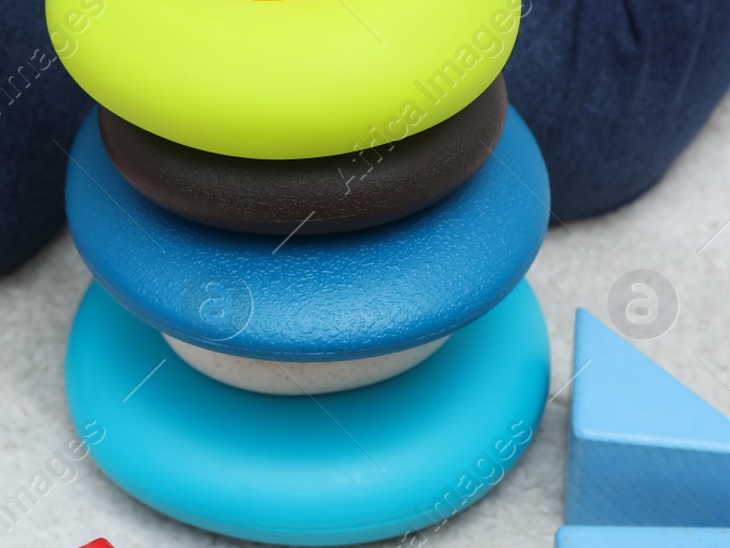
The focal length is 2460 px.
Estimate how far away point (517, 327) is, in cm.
74.2
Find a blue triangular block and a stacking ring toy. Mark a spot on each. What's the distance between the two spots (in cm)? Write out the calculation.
Blue triangular block: at (654, 445), depth: about 69.1 cm
Stacking ring toy: at (298, 44), depth: about 64.6 cm
Difference across the image: about 15.4 cm
Depth difference = 69.1 - 64.6 = 4.5 cm
Total distance = sqrt(difference across the image^2 + depth difference^2) = sqrt(15.4^2 + 4.5^2) = 16.0 cm
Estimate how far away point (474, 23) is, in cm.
65.6
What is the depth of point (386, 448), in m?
0.711
